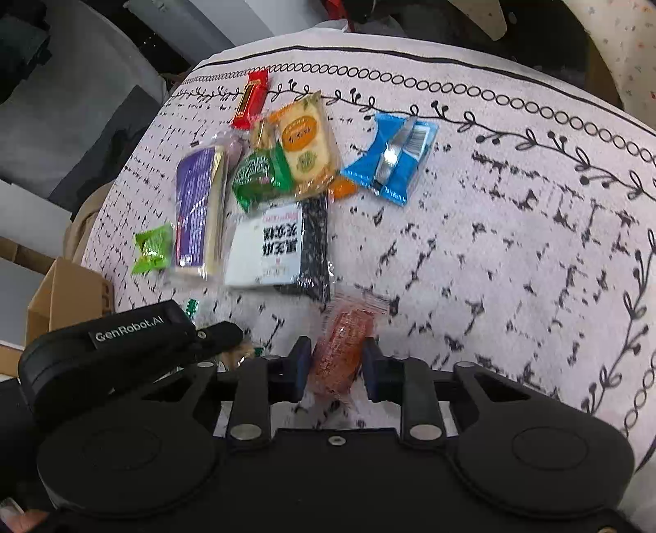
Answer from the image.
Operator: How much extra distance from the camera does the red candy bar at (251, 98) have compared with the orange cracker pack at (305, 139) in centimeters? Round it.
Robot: 6cm
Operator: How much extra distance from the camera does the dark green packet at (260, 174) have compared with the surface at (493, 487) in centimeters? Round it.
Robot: 16cm
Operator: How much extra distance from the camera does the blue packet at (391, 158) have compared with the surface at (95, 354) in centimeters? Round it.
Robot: 9cm
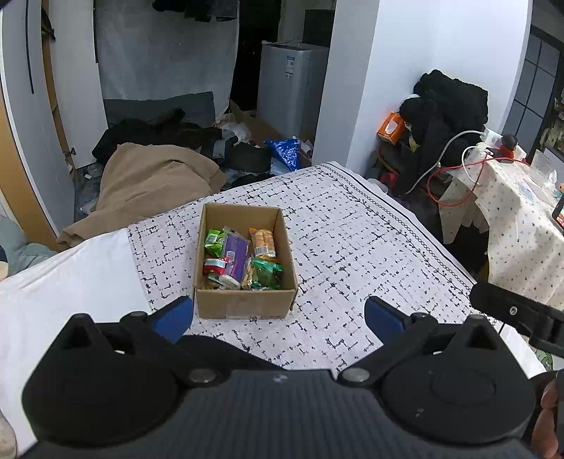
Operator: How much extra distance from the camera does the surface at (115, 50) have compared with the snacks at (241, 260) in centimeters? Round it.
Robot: 69cm
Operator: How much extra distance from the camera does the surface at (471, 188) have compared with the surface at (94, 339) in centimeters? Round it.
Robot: 49cm
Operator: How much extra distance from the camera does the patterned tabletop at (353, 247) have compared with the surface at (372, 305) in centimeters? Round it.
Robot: 46cm
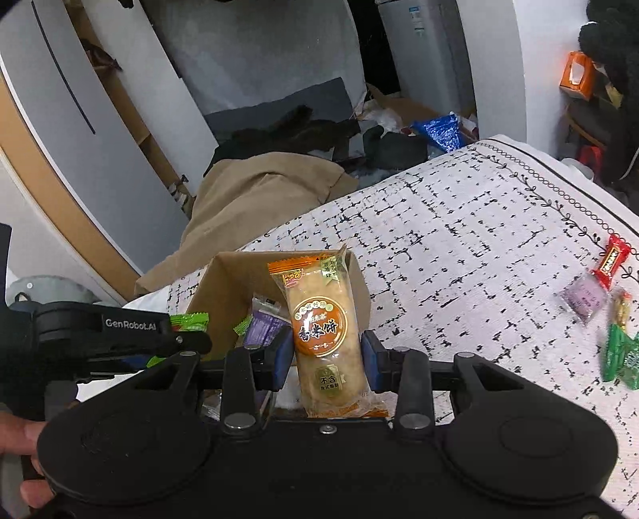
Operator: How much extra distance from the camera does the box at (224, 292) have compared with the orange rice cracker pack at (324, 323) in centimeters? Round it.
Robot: 18cm
